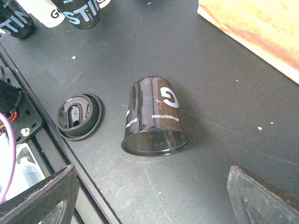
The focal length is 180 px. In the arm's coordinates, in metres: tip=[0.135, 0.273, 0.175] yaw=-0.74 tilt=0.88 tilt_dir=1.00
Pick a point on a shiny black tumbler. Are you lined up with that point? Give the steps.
Shiny black tumbler: at (156, 117)
Where the gripper would land, going straight down: (177, 186)
Offset right in the picture ≈ -0.013 m
Offset up in the picture ≈ 0.069 m
Picture right, in the arm's axes = (cos(yaw), sin(yaw)) = (cos(-0.74), sin(-0.74)) = (0.738, -0.674)
Picture up, in the arm's axes = (-sin(yaw), cos(yaw)) = (0.674, 0.738)
Move = offset right × picture right + offset up × picture up = -0.013 × (0.738, -0.674) + 0.069 × (0.674, 0.738) = (0.037, 0.060) m
New position = tip + move = (0.135, 0.273) + (0.037, 0.060) = (0.172, 0.333) m
Distance to move = √(0.037² + 0.060²) = 0.070 m
Lined up (within 0.02 m)? 0.070 ≥ 0.02, so no
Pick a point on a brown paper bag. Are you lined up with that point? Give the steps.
Brown paper bag: at (252, 28)
Where the gripper would land, going straight down: (177, 186)
Offset right in the picture ≈ 0.123 m
Offset up in the picture ≈ 0.207 m
Picture right, in the arm's axes = (cos(yaw), sin(yaw)) = (cos(-0.74), sin(-0.74)) = (0.738, -0.674)
Picture up, in the arm's axes = (-sin(yaw), cos(yaw)) = (0.674, 0.738)
Move = offset right × picture right + offset up × picture up = 0.123 × (0.738, -0.674) + 0.207 × (0.674, 0.738) = (0.230, 0.070) m
New position = tip + move = (0.135, 0.273) + (0.230, 0.070) = (0.365, 0.343) m
Distance to move = √(0.230² + 0.070²) = 0.240 m
Lined up (within 0.02 m)? 0.240 ≥ 0.02, so no
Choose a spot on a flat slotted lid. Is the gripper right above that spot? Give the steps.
Flat slotted lid: at (80, 117)
Where the gripper would land, going straight down: (177, 186)
Offset right in the picture ≈ -0.152 m
Offset up in the picture ≈ 0.106 m
Picture right, in the arm's axes = (cos(yaw), sin(yaw)) = (cos(-0.74), sin(-0.74)) = (0.738, -0.674)
Picture up, in the arm's axes = (-sin(yaw), cos(yaw)) = (0.674, 0.738)
Move = offset right × picture right + offset up × picture up = -0.152 × (0.738, -0.674) + 0.106 × (0.674, 0.738) = (-0.041, 0.181) m
New position = tip + move = (0.135, 0.273) + (-0.041, 0.181) = (0.094, 0.454) m
Distance to move = √((-0.041)² + 0.181²) = 0.186 m
Lined up (within 0.02 m)? 0.186 ≥ 0.02, so no
